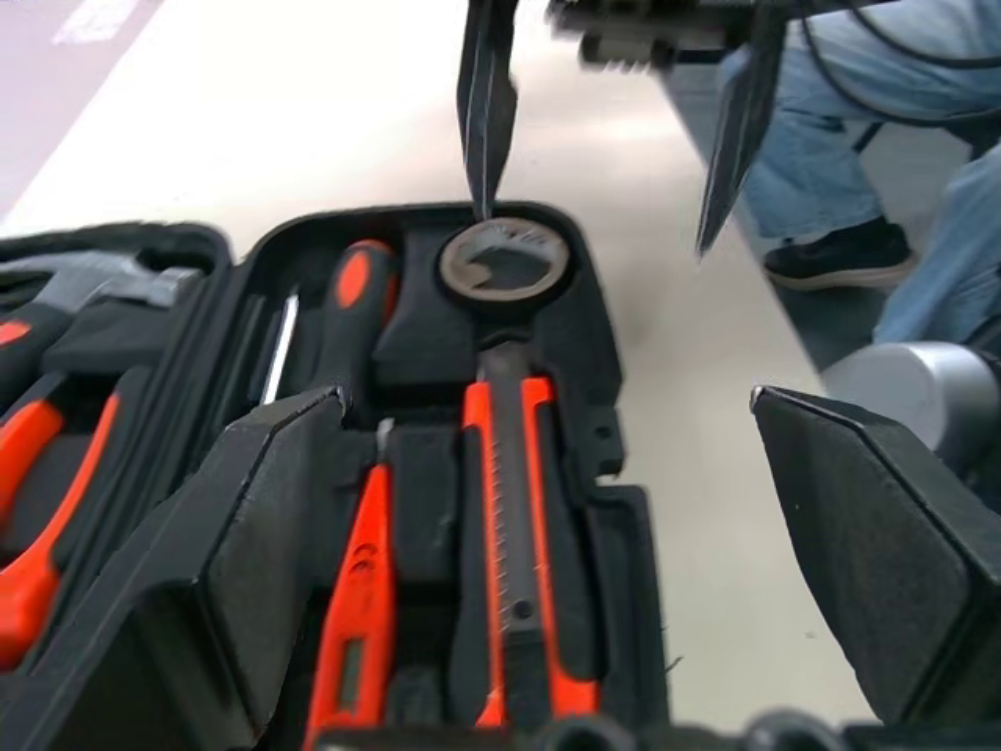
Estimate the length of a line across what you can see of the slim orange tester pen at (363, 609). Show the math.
Real size ≈ 1.8 cm
Edges: (329, 604), (397, 615)
Apparent size = √((397 - 329)² + (615 - 604)²) = 69 px
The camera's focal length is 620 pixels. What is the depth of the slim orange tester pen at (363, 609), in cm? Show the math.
Depth = focal length · real size / apparent size = 620 · 1.8 / 69 = 16.2 cm
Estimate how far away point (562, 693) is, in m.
0.150
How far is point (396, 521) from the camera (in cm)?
18.0
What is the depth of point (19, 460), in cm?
20.1
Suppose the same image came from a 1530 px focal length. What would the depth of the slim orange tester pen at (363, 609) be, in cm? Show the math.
Depth = focal length · real size / apparent size = 1530 · 1.8 / 69 = 39.9 cm
